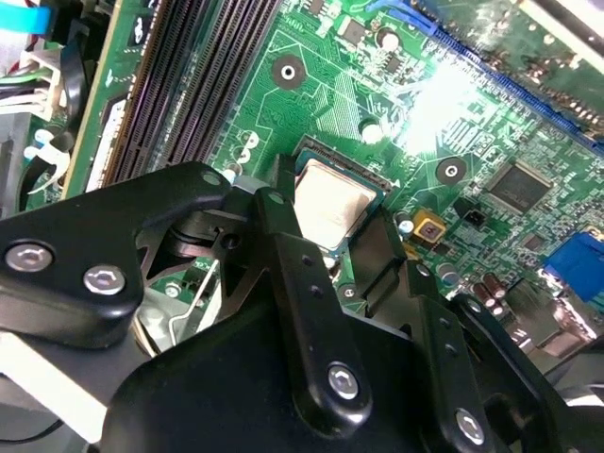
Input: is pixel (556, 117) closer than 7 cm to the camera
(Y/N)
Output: N
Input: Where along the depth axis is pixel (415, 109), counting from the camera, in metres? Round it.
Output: 0.14
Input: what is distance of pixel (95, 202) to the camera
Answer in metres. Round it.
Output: 0.08
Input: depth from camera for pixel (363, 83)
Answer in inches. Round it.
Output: 5
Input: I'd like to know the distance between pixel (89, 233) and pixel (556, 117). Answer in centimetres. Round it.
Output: 15
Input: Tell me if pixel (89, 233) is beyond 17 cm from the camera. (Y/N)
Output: N
